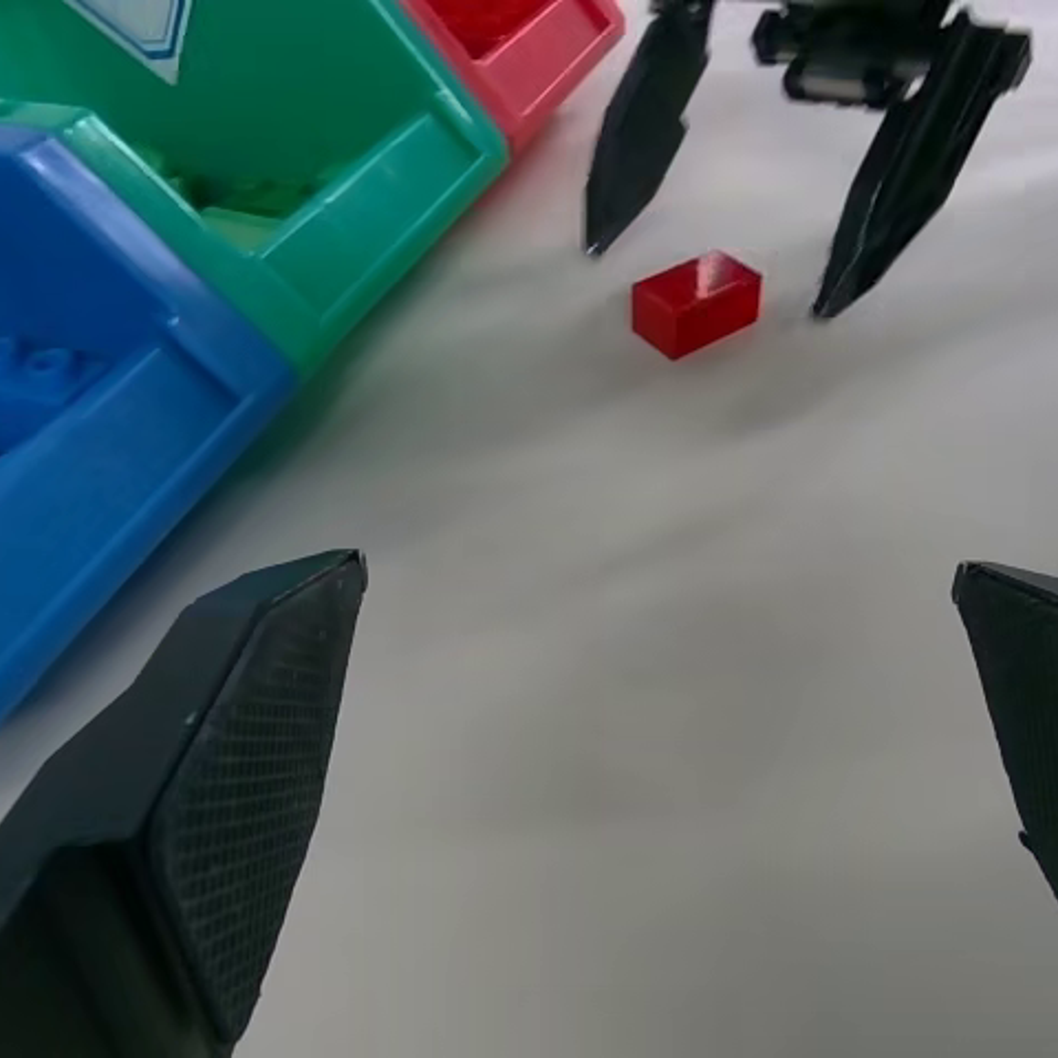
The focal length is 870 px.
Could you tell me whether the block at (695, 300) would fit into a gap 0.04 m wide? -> Yes.
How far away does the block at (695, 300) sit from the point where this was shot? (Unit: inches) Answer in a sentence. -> In camera coordinates, the block at (695, 300) has a depth of 9.1 in.
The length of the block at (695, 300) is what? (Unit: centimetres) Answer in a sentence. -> The longest side of the block at (695, 300) is approximately 3.8 cm.
